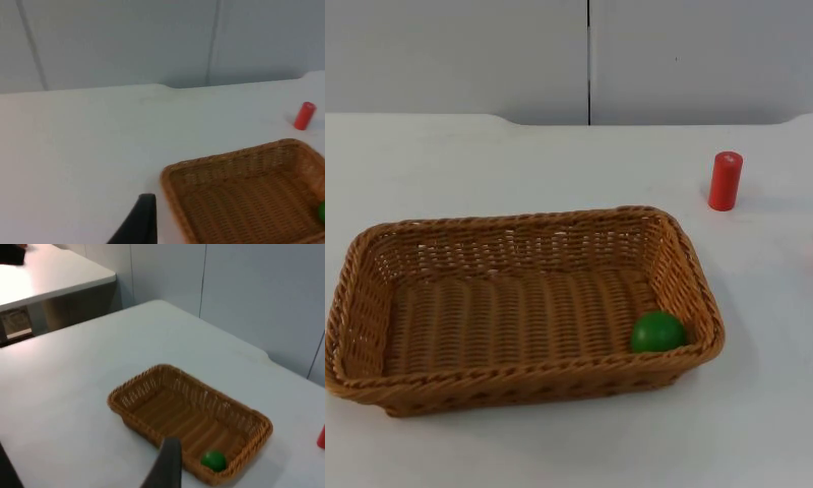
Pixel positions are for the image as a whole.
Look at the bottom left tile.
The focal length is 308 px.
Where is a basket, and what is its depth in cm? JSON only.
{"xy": [153, 371], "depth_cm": 70.3}
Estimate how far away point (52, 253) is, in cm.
162.4
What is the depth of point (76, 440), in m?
0.616
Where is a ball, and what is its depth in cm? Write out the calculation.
Pixel: (213, 460)
Endpoints: (204, 455), (225, 466)
Size in the image = sqrt((225 - 204)^2 + (466 - 455)^2) = 24 px
Actual size ≈ 3.9 cm
Depth = focal length * actual size / size in the image = 308 * 3.9 / 24 = 50.1 cm
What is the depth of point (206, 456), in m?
0.530
